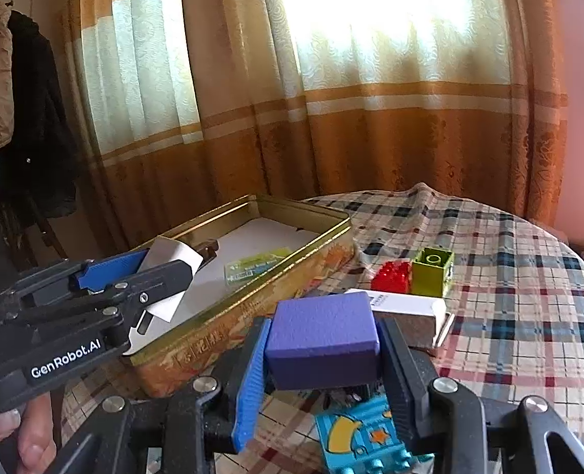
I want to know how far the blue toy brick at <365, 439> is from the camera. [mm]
139 mm

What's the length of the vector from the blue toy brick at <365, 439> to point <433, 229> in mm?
306 mm

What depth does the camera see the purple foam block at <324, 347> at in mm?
98 mm

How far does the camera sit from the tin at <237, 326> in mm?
262 mm

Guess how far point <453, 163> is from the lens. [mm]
655 mm

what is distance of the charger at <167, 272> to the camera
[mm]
164 mm

